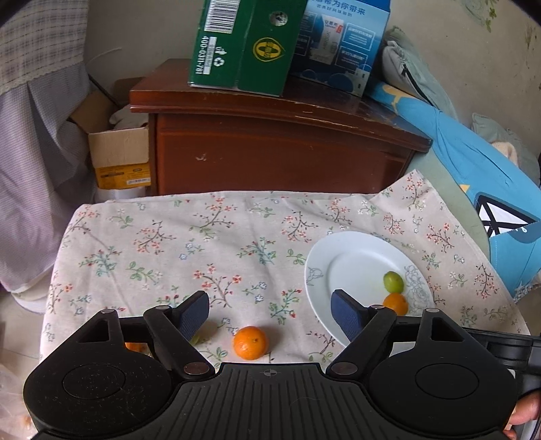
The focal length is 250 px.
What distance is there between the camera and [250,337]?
21.6 cm

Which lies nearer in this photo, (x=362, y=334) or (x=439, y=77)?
(x=362, y=334)

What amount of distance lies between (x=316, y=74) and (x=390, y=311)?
1.803 ft

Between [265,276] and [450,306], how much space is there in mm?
307

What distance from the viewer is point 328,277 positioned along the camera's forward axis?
310mm

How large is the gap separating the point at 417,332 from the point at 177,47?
73.8 cm

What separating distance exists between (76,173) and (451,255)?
0.710 m

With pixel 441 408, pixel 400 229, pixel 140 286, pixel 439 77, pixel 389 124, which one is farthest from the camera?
pixel 439 77

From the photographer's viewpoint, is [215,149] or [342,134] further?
[342,134]

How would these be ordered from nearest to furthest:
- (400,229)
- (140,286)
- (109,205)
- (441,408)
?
(441,408)
(140,286)
(109,205)
(400,229)

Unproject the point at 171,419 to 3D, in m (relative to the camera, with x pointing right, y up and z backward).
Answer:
(-0.022, -0.041, -0.041)

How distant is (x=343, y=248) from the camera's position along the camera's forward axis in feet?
1.153

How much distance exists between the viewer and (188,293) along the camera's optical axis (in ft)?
0.855

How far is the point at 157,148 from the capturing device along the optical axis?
11.96 inches

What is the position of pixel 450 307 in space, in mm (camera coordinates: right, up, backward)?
(289, -120, -321)

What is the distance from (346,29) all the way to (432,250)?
0.487m

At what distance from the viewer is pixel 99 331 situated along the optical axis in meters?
0.074

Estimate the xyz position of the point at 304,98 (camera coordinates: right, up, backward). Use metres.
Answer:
(0.046, 0.190, -0.316)

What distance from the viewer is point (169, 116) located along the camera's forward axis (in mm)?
270

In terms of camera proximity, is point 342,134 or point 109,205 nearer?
point 109,205

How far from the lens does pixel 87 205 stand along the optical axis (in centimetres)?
29.9

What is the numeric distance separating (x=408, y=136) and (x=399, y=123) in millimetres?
43

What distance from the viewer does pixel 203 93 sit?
0.249 m
